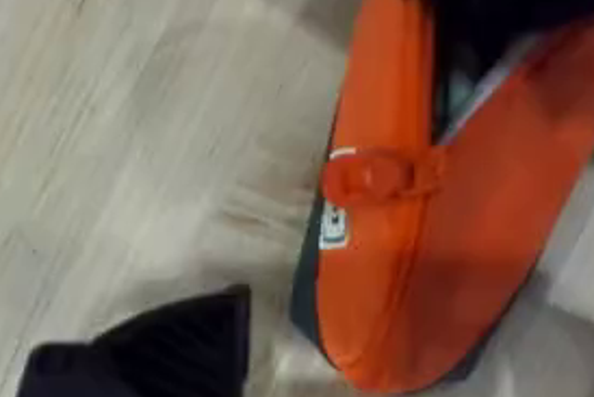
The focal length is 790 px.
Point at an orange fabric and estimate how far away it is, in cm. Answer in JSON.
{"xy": [454, 205], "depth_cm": 25.3}
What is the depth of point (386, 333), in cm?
26.2
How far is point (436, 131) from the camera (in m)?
0.247
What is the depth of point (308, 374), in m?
0.330
